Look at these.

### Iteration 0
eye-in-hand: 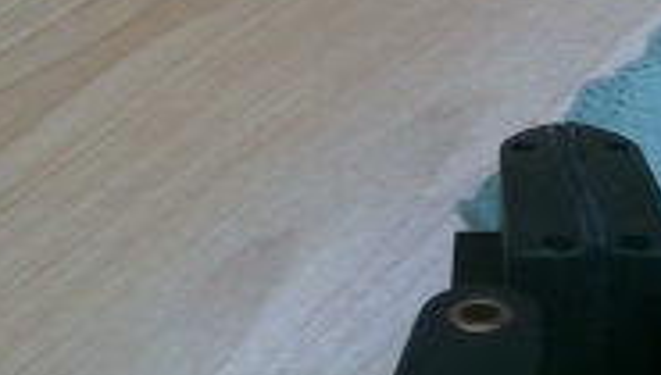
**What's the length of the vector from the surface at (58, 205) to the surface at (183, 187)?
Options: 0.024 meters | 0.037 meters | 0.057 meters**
0.024 meters


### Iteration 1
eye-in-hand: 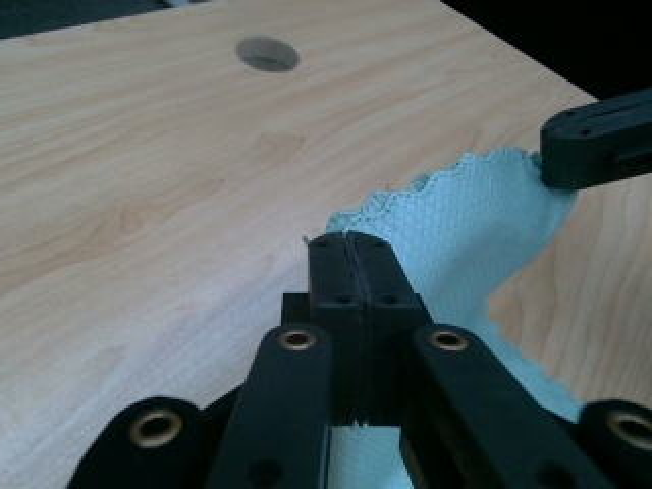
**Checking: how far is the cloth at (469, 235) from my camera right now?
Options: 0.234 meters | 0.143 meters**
0.143 meters

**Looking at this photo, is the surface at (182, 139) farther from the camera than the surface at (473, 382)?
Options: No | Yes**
Yes

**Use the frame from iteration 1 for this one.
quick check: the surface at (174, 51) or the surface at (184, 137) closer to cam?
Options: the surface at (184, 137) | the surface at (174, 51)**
the surface at (184, 137)

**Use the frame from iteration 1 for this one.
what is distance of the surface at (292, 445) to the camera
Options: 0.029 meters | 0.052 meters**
0.052 meters


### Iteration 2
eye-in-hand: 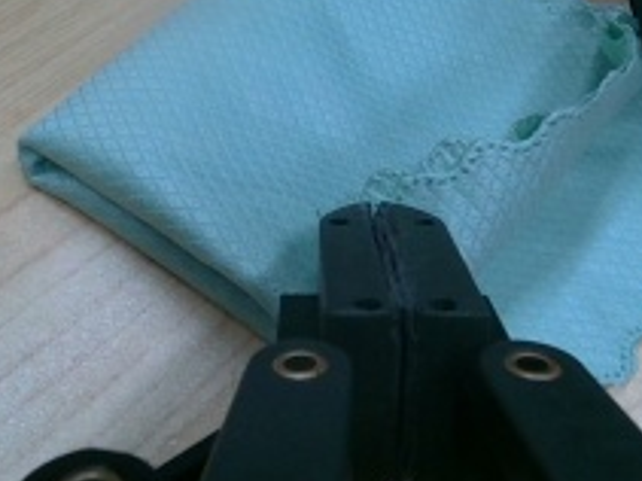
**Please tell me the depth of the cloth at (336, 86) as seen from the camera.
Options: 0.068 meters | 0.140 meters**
0.140 meters

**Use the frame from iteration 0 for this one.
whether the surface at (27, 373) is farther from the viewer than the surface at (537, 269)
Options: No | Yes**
Yes

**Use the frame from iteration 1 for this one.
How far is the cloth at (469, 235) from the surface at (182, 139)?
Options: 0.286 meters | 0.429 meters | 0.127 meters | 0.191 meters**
0.191 meters

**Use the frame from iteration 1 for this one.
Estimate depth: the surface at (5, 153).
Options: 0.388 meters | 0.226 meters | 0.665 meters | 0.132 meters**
0.226 meters

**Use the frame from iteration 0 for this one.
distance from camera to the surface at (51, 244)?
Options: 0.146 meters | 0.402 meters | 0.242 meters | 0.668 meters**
0.146 meters

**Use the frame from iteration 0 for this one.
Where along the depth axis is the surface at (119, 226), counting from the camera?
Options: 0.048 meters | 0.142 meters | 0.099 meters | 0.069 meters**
0.142 meters

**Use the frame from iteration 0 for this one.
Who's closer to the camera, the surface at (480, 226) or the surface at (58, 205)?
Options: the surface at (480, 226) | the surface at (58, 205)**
the surface at (480, 226)

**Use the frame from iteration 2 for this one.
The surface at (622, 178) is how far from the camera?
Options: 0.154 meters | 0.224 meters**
0.154 meters

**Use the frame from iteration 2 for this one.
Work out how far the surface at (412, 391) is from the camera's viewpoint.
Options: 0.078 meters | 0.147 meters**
0.078 meters

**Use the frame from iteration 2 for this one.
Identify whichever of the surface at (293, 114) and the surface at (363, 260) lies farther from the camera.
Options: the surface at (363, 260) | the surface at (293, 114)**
the surface at (293, 114)

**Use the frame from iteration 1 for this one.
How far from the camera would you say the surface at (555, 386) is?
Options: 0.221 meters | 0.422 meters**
0.221 meters

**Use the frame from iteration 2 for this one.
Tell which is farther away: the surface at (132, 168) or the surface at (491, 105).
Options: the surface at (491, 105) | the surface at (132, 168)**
the surface at (491, 105)

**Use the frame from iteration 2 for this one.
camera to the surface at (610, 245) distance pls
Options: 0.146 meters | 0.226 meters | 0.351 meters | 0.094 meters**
0.146 meters

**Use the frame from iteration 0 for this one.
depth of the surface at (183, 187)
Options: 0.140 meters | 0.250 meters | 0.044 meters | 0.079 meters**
0.140 meters

